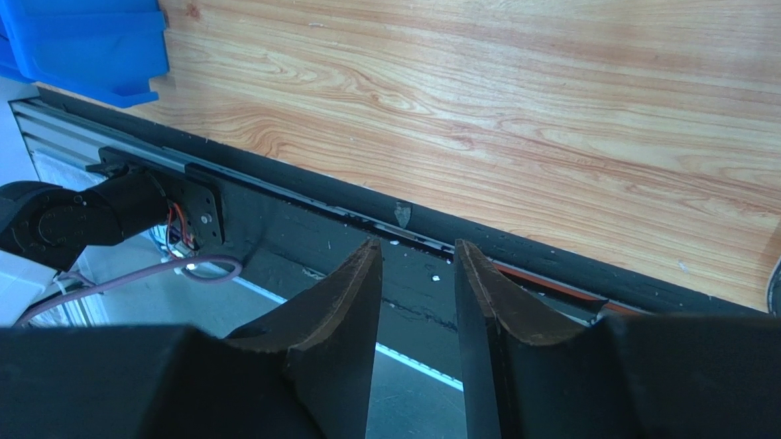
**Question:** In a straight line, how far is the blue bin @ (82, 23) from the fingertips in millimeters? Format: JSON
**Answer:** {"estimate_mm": 339}

